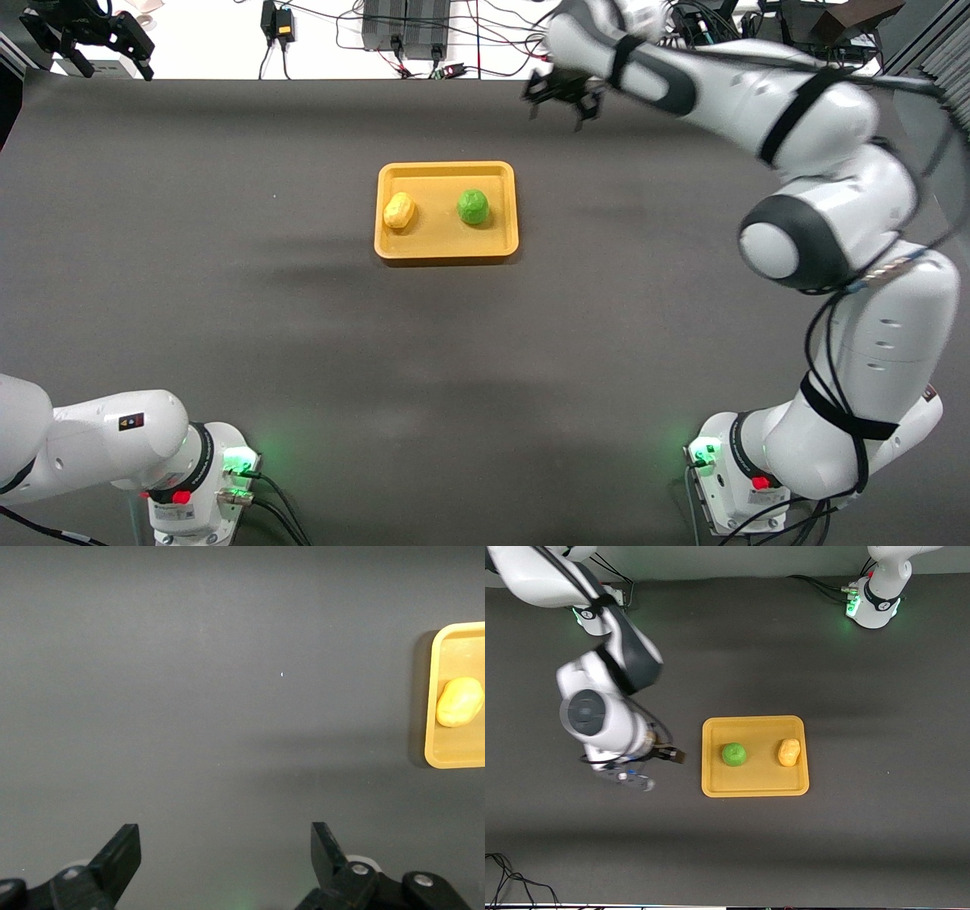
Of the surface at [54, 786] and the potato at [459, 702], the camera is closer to the potato at [459, 702].
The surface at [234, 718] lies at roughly 58 cm from the camera.
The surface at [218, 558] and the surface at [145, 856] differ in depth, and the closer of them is the surface at [218, 558].
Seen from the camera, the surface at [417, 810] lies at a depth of 61 cm.
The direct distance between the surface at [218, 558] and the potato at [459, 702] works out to 50 cm.
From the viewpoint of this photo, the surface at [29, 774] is 63 cm away.
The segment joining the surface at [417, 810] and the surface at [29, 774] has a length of 83 cm.
